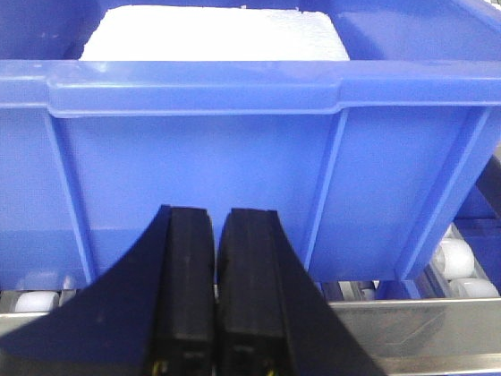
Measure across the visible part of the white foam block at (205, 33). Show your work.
Real span ≈ 25.3 cm
Edge pixels: (93, 32), (338, 35)
Span in pixels = √((338 - 93)² + (35 - 32)²) = 245 px
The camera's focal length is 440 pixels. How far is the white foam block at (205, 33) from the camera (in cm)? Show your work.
Distance = focal length × real span / span in pixels = 440 × 25.3 / 245 = 45.4 cm
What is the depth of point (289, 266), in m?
0.09
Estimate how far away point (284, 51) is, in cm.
42.2
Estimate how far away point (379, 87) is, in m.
0.19
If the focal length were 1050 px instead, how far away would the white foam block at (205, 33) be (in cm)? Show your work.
Distance = focal length × real span / span in pixels = 1050 × 25.3 / 245 = 108.4 cm
